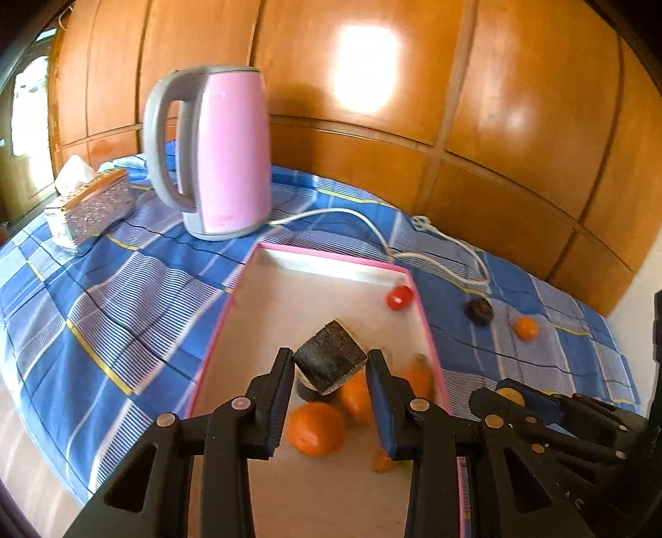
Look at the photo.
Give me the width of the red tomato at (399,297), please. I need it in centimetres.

3.2 centimetres

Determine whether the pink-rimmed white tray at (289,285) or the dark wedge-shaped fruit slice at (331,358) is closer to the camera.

the dark wedge-shaped fruit slice

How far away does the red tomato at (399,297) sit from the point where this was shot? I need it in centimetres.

26.8 centimetres

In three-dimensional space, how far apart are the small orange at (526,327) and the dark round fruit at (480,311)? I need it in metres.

0.089 metres

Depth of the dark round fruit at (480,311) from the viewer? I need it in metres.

0.289 metres

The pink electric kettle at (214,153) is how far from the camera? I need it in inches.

9.8 inches

